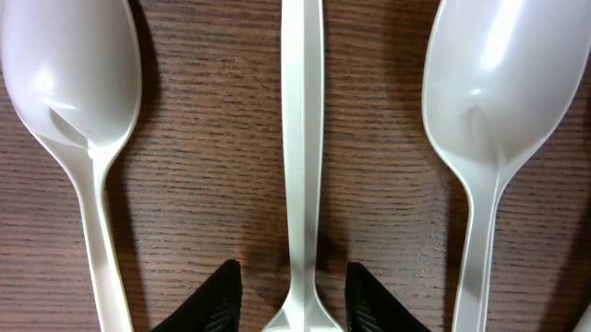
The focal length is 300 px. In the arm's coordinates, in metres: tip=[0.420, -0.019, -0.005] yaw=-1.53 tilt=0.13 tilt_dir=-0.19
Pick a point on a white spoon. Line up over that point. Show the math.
White spoon: pixel (70, 50)
Where the gripper would land: (292, 274)
Offset right in the image ≈ -0.056 m
Offset up in the image ≈ 0.066 m
Image right, in the arm's axes = (cos(yaw), sin(yaw)) = (cos(-1.53), sin(-1.53)) = (0.041, -0.999)
Image up, in the arm's axes = (-sin(yaw), cos(yaw)) = (0.999, 0.041)
Move = offset right × image right + offset up × image up = -0.056 × (0.041, -0.999) + 0.066 × (0.999, 0.041) = (0.064, 0.059) m
Goal = tip + move = (0.420, -0.019) + (0.064, 0.059) = (0.484, 0.040) m
Distance to move = √(0.064² + 0.059²) = 0.087 m
Lined up before moving (within 0.02 m)? 0.087 ≥ 0.02, so no
